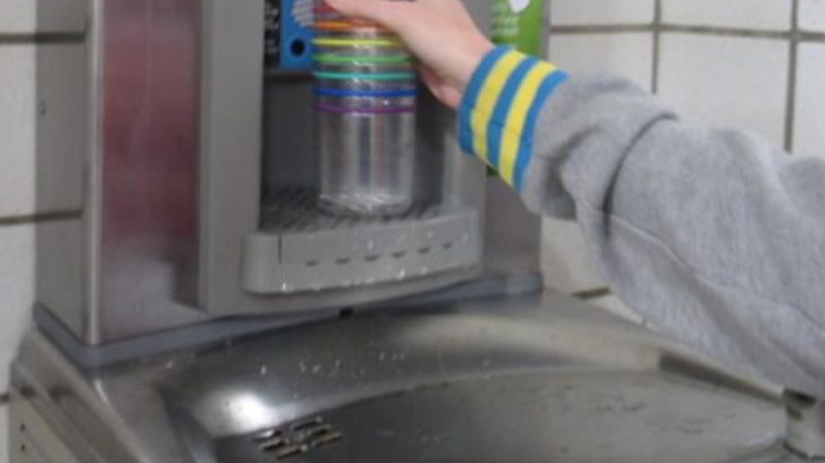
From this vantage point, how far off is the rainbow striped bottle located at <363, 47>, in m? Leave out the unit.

0.898

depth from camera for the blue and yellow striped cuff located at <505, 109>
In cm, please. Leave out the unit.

84.7

